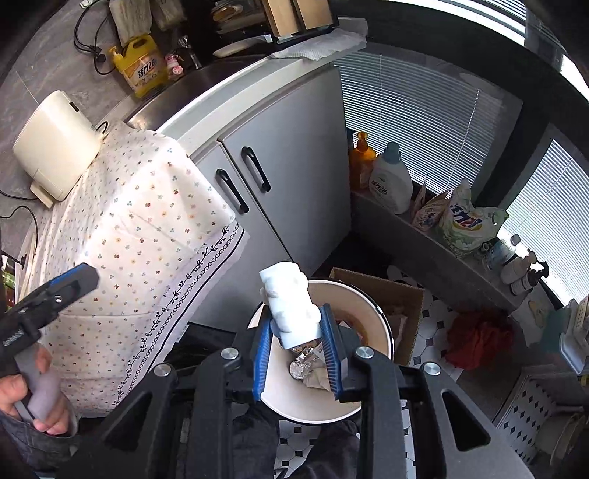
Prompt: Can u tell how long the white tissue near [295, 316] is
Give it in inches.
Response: 1.6 inches

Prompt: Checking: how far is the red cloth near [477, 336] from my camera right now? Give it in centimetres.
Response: 60.0 centimetres

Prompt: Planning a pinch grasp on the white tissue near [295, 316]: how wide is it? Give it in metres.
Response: 0.020 metres

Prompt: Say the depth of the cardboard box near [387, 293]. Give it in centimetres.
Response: 63.9 centimetres

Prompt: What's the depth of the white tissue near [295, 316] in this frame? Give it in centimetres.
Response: 10.2 centimetres

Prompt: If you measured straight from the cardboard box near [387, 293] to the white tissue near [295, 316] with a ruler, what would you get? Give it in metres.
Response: 0.613 metres

